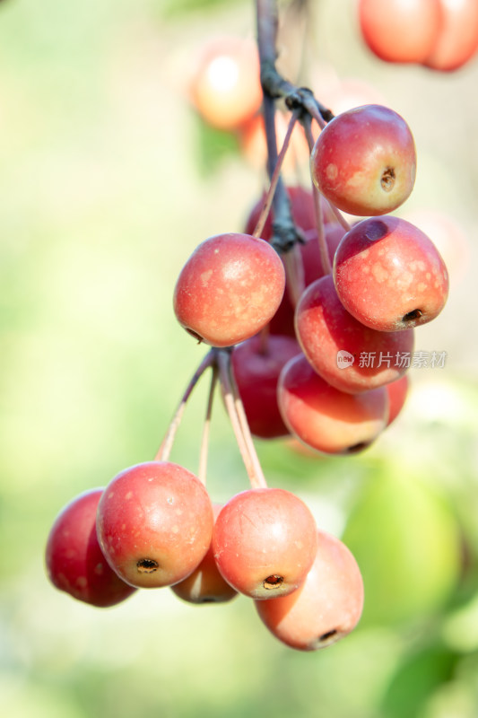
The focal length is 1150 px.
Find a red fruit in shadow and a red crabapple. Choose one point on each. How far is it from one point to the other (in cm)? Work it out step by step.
Red fruit in shadow: at (82, 556), depth ~ 24.2 cm
Red crabapple: at (154, 523), depth ~ 21.6 cm
Gap across the image ~ 2.0 cm
Depth gap = 24.2 - 21.6 = 2.6 cm
Distance = sqrt(gap across the image**2 + depth gap**2) = sqrt(2.0**2 + 2.6**2) = 3.3 cm
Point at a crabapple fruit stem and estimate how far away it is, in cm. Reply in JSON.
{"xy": [317, 205], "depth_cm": 23.6}
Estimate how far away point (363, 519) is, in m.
0.352
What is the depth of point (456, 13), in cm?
36.3
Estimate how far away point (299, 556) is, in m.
0.218
